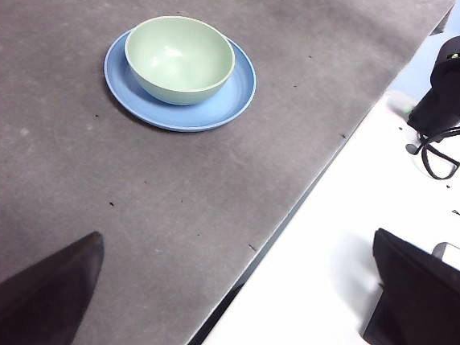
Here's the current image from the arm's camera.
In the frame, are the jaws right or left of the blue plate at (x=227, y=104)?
right
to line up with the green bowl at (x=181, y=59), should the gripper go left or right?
left
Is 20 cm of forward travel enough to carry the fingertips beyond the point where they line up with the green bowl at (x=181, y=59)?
no
